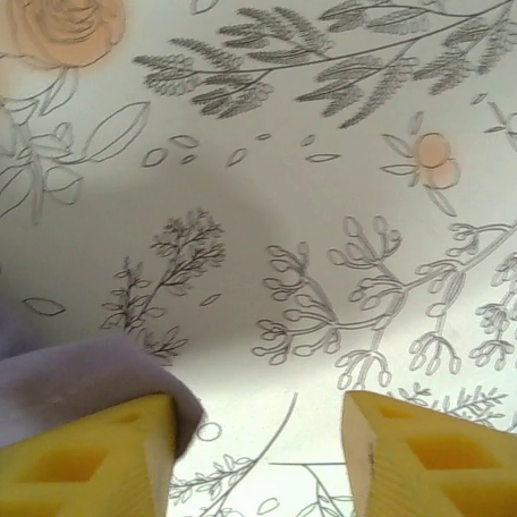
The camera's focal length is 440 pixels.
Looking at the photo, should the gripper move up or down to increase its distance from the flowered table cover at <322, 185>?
Down

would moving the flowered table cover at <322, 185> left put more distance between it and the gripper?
No

